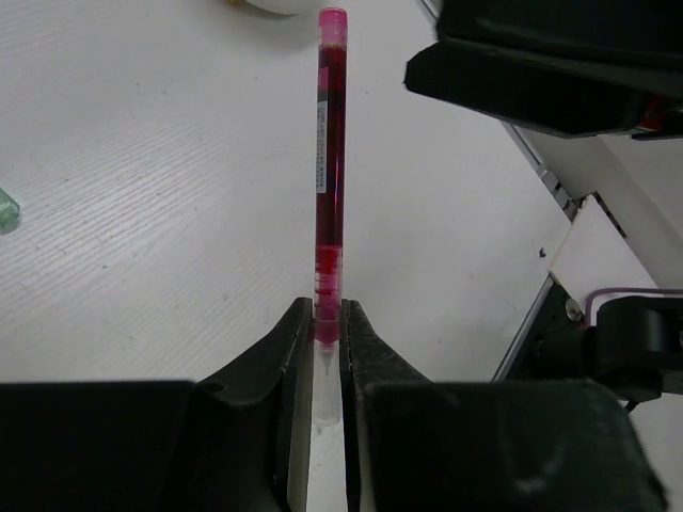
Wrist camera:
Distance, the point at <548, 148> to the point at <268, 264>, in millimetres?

Just about 495 mm.

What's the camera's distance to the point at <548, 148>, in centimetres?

Approximately 62.0 cm.

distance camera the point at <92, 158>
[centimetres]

Depth: 28.6 cm.

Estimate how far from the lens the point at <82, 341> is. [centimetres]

Approximately 25.7 cm.

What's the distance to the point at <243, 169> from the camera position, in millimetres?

Around 344 mm.

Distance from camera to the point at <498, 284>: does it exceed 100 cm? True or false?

false

